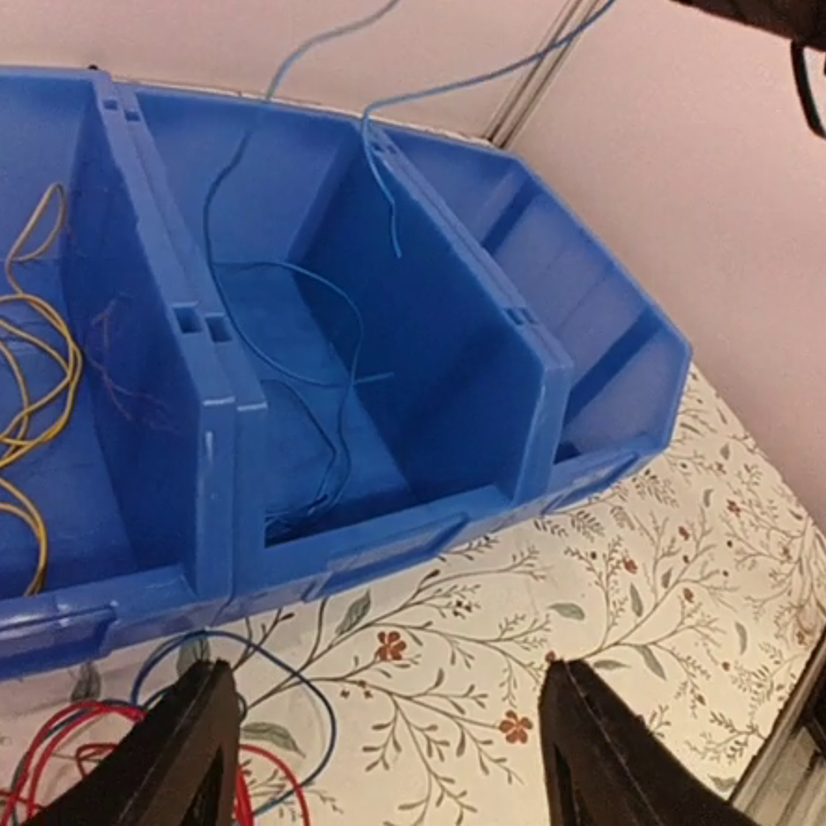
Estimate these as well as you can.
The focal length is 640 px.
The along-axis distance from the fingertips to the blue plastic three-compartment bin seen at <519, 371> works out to 185 millimeters.
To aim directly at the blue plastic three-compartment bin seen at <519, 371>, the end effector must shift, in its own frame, down.
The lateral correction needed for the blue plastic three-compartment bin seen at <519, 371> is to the right.
